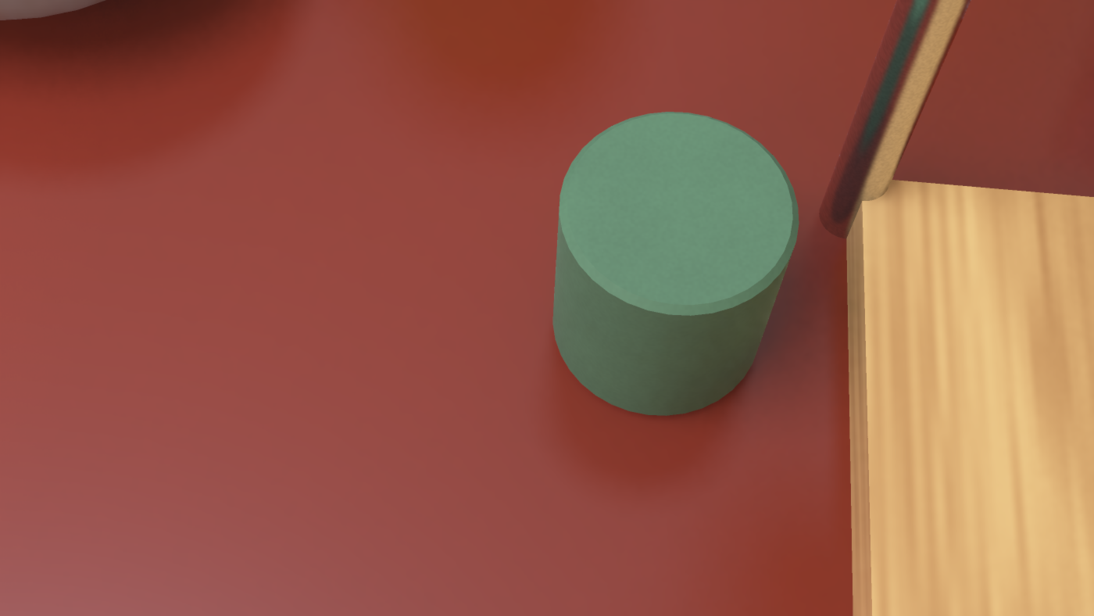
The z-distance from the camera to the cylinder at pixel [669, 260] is 215 millimeters.
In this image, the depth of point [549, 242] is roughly 263 millimeters.
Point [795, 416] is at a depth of 247 millimeters.
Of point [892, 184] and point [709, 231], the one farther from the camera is point [892, 184].
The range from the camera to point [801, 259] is 263 millimeters.
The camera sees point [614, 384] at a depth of 238 millimeters.
